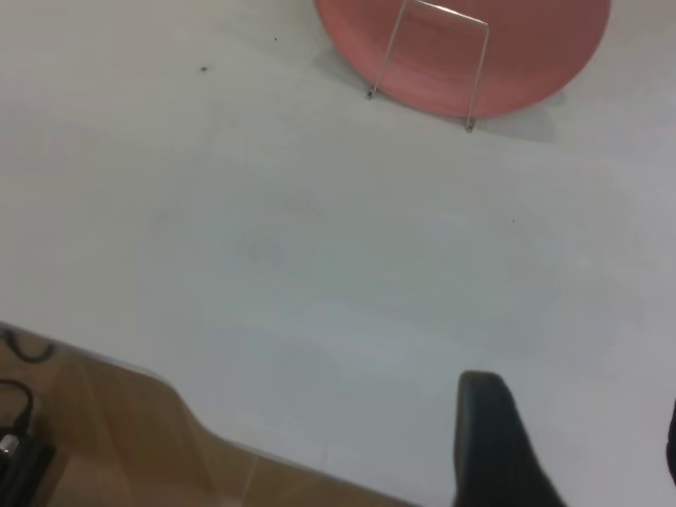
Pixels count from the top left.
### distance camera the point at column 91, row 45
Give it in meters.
0.529 m, roughly.

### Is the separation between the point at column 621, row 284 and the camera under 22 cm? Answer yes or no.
No.

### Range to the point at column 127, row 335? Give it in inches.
Approximately 16.8 in.

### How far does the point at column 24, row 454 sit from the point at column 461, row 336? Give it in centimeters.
Around 98.3 cm.

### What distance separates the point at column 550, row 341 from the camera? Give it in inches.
The depth is 17.5 in.

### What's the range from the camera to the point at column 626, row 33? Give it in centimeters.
57.1 cm.

